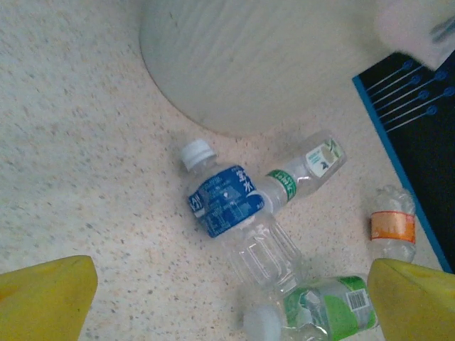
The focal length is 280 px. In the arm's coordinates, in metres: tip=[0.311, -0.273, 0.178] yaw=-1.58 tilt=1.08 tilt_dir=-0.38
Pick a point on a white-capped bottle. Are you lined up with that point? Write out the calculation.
White-capped bottle: at (297, 175)
Where the gripper would land, going straight down: (112, 295)
Offset right in the image ≈ 0.162 m
Offset up in the image ≈ 0.128 m
Image right, in the arm's axes = (cos(yaw), sin(yaw)) = (cos(-1.58), sin(-1.58)) = (-0.009, -1.000)
Image up, in the arm's axes = (-sin(yaw), cos(yaw)) = (1.000, -0.009)
Move = offset right × image right + offset up × image up = 0.162 × (-0.009, -1.000) + 0.128 × (1.000, -0.009) = (0.127, -0.163) m
Target = tip + move = (0.311, -0.273) + (0.127, -0.163) = (0.438, -0.436) m
Length of the move = √(0.127² + (-0.163)²) = 0.207 m
Lined up (within 0.02 m)? 0.207 ≥ 0.02, so no
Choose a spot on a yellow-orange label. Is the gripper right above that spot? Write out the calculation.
Yellow-orange label: at (394, 225)
Where the gripper would land, going straight down: (112, 295)
Offset right in the image ≈ 0.362 m
Offset up in the image ≈ 0.106 m
Image right, in the arm's axes = (cos(yaw), sin(yaw)) = (cos(-1.58), sin(-1.58)) = (-0.009, -1.000)
Image up, in the arm's axes = (-sin(yaw), cos(yaw)) = (1.000, -0.009)
Move = offset right × image right + offset up × image up = 0.362 × (-0.009, -1.000) + 0.106 × (1.000, -0.009) = (0.103, -0.363) m
Target = tip + move = (0.311, -0.273) + (0.103, -0.363) = (0.414, -0.636) m
Length of the move = √(0.103² + (-0.363)²) = 0.377 m
Lined up (within 0.02 m)? 0.377 ≥ 0.02, so no
